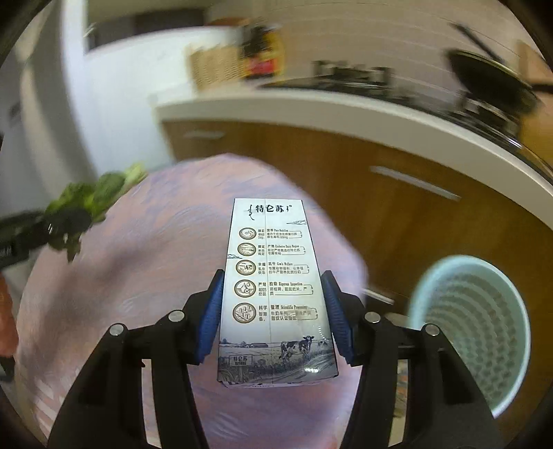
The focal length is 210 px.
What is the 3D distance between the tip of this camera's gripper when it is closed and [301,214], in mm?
53

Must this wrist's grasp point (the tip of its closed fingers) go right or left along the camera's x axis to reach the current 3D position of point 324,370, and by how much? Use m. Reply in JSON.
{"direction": "right", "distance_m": 0.020}

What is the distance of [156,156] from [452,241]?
31.70 inches

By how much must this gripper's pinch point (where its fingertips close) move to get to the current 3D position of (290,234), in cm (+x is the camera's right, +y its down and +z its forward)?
(0.8, -3.0, 0.8)

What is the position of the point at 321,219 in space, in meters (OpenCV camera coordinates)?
(0.053, -0.006, 0.243)

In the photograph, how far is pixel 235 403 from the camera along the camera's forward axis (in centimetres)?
11.3

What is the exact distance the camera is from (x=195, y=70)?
1.721ft

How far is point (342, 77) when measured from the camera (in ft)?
1.40

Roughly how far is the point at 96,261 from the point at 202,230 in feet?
0.57

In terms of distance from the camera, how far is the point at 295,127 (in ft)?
1.11

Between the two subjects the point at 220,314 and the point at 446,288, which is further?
the point at 446,288

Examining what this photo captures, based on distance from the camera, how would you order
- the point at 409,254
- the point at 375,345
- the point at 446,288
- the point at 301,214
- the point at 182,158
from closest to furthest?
the point at 375,345 < the point at 301,214 < the point at 446,288 < the point at 409,254 < the point at 182,158

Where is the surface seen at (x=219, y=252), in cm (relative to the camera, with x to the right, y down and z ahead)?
(-5.9, 2.9, 21.8)

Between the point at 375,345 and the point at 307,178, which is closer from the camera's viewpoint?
the point at 375,345

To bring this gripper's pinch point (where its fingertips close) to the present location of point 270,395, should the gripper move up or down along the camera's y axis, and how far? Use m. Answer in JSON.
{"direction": "down", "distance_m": 0.087}

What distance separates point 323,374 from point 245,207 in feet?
0.39

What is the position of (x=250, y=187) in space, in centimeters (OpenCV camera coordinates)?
(-3.6, -5.2, 29.4)

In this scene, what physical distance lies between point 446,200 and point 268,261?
310 mm

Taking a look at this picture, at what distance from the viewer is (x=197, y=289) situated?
0.19 metres

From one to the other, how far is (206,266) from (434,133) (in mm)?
323

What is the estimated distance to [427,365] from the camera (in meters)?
0.05

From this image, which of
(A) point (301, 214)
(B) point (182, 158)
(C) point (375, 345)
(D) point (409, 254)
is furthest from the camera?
(B) point (182, 158)

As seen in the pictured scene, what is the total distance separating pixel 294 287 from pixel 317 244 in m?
0.11

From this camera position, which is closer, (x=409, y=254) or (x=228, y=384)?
(x=228, y=384)

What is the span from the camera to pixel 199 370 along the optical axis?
0.13 m

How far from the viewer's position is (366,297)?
497mm

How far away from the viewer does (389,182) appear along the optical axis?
306mm
